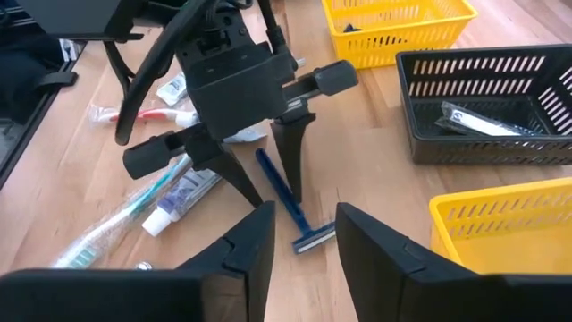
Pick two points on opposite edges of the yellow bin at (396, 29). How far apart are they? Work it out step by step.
Actual size: about 14.3 cm
Edge pixels: (331, 35), (459, 35)
Size in pixels = 459 - 331 = 128 px
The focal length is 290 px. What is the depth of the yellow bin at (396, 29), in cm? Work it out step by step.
Depth = focal length * actual size / size in pixels = 290 * 14.3 / 128 = 32.4 cm
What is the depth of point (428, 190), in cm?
25.4
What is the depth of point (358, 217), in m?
0.089
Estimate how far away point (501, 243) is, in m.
0.217
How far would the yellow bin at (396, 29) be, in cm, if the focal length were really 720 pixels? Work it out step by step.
Depth = focal length * actual size / size in pixels = 720 * 14.3 / 128 = 80.4 cm
